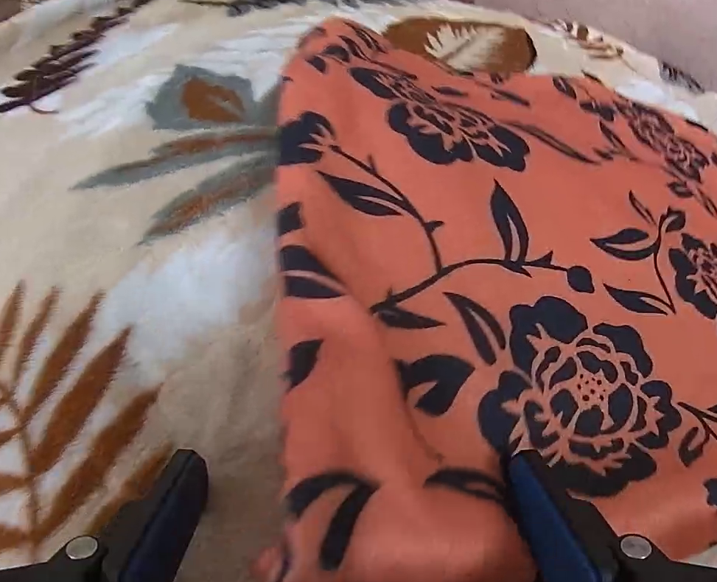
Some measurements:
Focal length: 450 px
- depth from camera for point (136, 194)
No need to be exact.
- 17 cm
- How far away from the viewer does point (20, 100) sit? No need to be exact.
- 22 cm
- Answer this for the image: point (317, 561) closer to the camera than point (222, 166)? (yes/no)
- yes
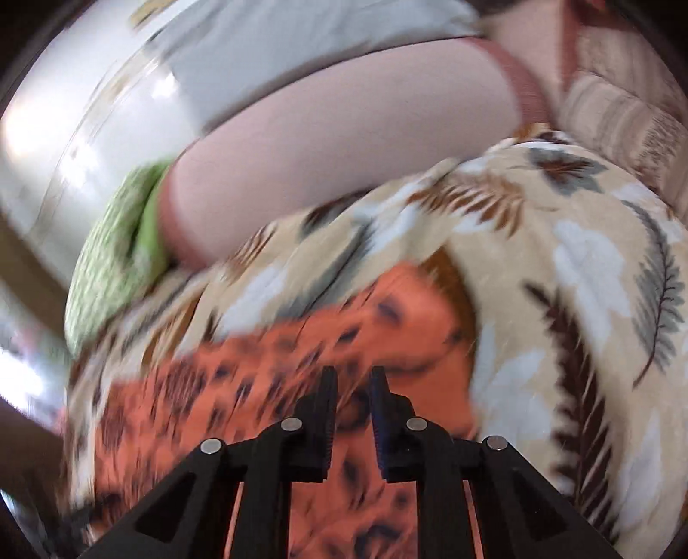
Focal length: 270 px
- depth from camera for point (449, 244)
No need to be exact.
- 24 cm
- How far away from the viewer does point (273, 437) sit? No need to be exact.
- 7 cm
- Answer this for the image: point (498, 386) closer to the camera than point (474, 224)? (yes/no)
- yes
